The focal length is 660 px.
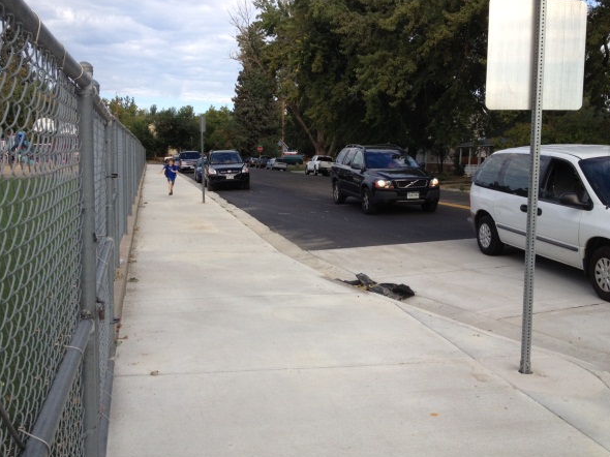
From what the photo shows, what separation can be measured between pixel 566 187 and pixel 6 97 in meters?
8.37

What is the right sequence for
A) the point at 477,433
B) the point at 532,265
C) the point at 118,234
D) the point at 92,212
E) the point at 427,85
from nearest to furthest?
1. the point at 92,212
2. the point at 477,433
3. the point at 532,265
4. the point at 118,234
5. the point at 427,85

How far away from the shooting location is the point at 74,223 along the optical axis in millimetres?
2792

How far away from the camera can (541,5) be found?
508 centimetres

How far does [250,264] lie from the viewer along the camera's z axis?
32.2 feet

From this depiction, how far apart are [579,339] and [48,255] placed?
555 cm

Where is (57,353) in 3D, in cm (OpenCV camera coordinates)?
(-92, 46, 243)

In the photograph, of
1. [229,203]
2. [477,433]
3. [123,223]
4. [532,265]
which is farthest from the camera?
[229,203]

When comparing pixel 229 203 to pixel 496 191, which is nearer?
pixel 496 191

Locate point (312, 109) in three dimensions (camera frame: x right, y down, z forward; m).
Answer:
(0.47, -7.29, 40.14)

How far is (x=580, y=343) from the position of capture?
6.26 m

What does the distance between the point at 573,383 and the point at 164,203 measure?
55.8ft

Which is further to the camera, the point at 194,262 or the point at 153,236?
the point at 153,236

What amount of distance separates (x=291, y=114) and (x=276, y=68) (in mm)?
25449

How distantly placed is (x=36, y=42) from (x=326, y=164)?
149ft

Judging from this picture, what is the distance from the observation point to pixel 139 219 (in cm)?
1580

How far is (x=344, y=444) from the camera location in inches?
156

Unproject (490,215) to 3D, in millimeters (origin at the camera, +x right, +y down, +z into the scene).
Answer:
(2983, -207, 10559)

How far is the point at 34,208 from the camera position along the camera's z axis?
2010 millimetres

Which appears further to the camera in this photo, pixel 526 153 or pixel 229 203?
pixel 229 203

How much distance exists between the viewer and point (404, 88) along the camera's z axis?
3163 cm

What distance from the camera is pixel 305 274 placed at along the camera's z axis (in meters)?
9.07

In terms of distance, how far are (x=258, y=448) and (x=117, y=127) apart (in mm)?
7138
